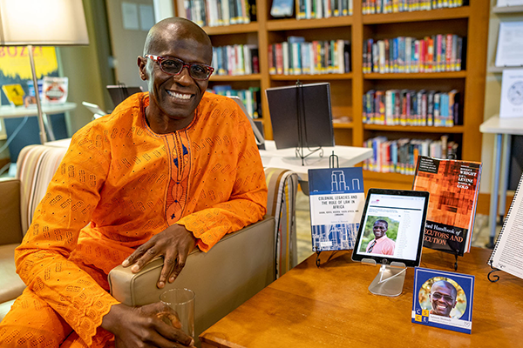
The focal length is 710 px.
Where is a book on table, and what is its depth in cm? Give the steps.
Pixel: (449, 202)
Edge pixels: (445, 159), (452, 253)
Size in pixels = sqrt((452 - 445)^2 + (253 - 159)^2) = 94 px
Actual size: about 22.9 cm
Distance from the camera = focal length * actual size / size in pixels = 710 * 22.9 / 94 = 173.0 cm
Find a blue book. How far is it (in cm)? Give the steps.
Pixel: (336, 207)
Edge pixels: (331, 250), (339, 168)
Size in pixels = sqrt((339 - 331)^2 + (250 - 168)^2) = 82 px
Actual size: about 20.8 cm
Distance from the camera = focal length * actual size / size in pixels = 710 * 20.8 / 82 = 180.1 cm
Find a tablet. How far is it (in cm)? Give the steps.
Pixel: (392, 227)
Edge pixels: (375, 260), (410, 190)
Size in pixels = sqrt((410 - 375)^2 + (260 - 190)^2) = 78 px
Actual size: about 18.3 cm
Distance from the camera = focal length * actual size / size in pixels = 710 * 18.3 / 78 = 166.6 cm
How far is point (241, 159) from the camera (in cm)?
190.7
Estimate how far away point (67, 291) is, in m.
1.580
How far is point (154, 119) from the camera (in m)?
1.828
